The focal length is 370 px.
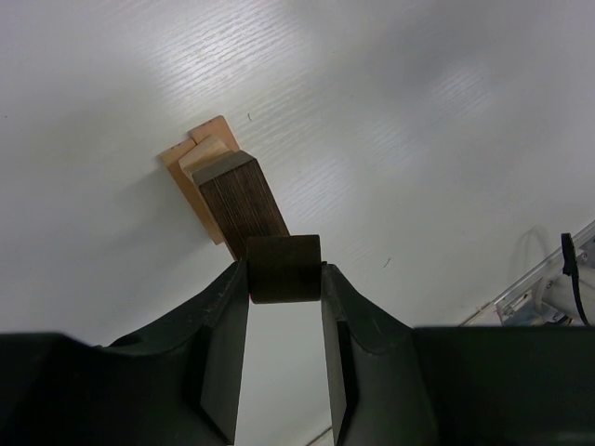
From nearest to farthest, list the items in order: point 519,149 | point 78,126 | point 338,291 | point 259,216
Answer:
1. point 338,291
2. point 259,216
3. point 78,126
4. point 519,149

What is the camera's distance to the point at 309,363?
0.357 metres

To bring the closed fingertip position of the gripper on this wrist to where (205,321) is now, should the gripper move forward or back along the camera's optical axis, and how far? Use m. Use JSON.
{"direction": "back", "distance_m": 0.065}

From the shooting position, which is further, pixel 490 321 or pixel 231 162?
pixel 490 321

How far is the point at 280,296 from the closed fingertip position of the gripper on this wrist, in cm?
1.2

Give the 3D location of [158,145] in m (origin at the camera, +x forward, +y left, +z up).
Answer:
(0.244, 0.096, 0.052)

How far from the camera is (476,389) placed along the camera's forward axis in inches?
1.18

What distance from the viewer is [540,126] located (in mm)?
370

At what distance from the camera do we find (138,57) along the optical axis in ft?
0.733

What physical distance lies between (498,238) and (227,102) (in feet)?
1.065

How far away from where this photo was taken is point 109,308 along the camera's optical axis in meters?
0.267

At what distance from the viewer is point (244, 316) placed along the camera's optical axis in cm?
13.4

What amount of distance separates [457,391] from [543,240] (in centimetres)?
48.8

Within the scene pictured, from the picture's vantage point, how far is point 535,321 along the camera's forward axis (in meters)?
0.458

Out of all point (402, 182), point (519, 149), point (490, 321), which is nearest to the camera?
point (402, 182)

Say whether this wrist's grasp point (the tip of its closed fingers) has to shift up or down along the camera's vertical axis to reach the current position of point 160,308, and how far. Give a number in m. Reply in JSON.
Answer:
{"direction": "down", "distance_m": 0.048}

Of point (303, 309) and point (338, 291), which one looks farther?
point (303, 309)

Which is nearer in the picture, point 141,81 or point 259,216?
point 259,216

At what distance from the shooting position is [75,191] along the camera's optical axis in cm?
23.4

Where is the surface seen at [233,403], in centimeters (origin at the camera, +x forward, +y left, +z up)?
(11.0, 2.0, -5.5)

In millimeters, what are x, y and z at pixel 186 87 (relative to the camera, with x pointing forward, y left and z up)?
(239, 75, 89)

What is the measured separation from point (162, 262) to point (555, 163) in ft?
1.359

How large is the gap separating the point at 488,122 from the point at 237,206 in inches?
11.14

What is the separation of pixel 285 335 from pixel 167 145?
19.6 cm

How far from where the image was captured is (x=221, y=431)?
0.094 metres

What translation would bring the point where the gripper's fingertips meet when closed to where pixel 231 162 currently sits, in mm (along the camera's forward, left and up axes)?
(28, 27, 48)

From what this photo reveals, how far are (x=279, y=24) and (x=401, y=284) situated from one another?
26.0 cm
